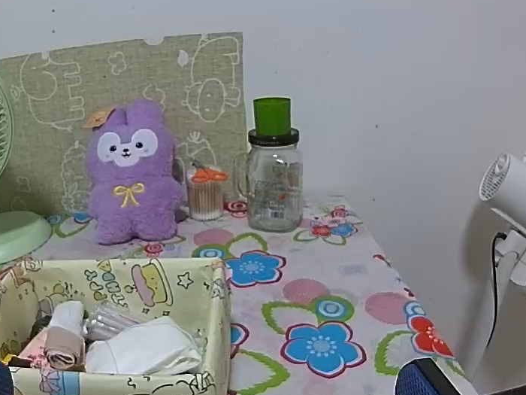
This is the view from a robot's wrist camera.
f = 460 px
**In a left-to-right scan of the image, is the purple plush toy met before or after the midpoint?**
before

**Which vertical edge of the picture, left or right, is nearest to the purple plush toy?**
left

